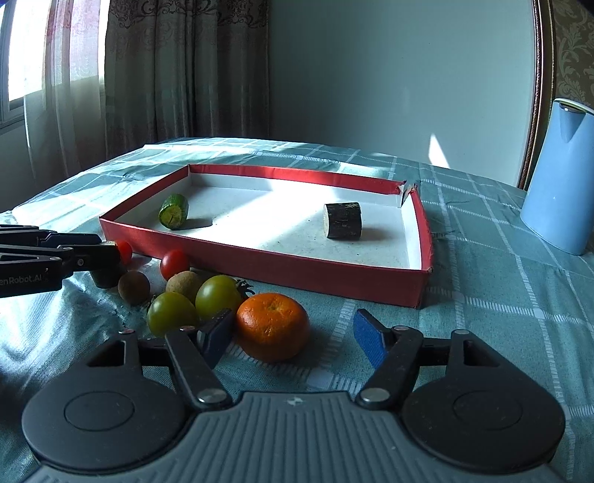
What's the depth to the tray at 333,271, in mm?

I'd say 188 millimeters.

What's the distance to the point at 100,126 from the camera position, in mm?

Roughly 754 millimeters from the viewpoint.

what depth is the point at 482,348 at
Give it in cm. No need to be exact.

7 centimeters.

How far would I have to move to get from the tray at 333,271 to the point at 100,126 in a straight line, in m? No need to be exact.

Roughly 1.03 meters.

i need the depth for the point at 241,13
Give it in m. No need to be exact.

Roughly 0.95 meters from the viewpoint.

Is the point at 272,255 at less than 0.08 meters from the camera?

no

